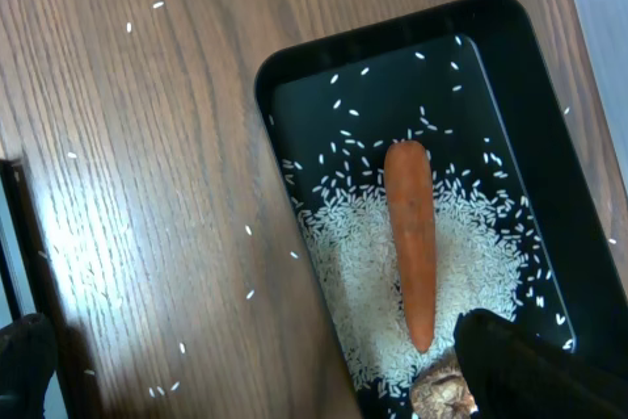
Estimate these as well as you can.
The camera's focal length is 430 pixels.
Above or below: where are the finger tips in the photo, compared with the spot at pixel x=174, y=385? The finger tips appear above the spot at pixel x=174, y=385 in the photo.
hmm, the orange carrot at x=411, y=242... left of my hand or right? Going by the photo, right.
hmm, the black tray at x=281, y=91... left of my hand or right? Going by the photo, right.
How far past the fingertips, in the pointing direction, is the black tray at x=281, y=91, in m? 0.207 m from the fingertips.
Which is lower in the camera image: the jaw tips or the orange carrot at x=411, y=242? The jaw tips are lower in the camera image.
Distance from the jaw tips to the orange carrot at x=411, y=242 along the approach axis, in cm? That'd be 14.7 cm.
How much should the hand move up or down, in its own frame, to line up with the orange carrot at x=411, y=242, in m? The gripper should go 0.074 m down.
